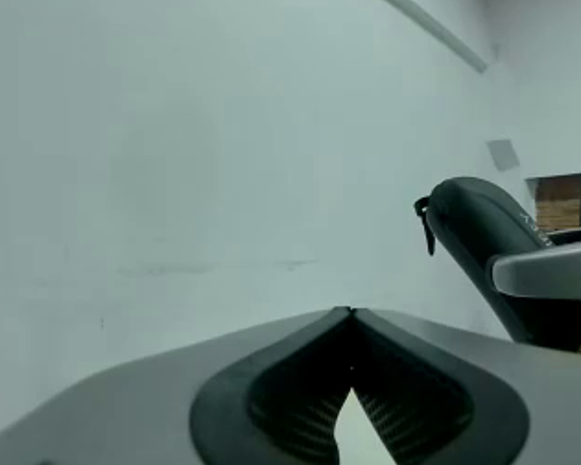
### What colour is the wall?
The wall is a pale greenish white.

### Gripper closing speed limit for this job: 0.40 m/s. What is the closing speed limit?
0.40 m/s

### How far does the spot at (434, 320) lie from the point of view of this shot? Roughly is fine.
1033 mm

### Estimate the distance from the camera to the case located at (476, 220). Roughly is fine.
166 mm

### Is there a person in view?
No, nobody is visible.

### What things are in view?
Gripper fingers, a dark zippered case, a wall

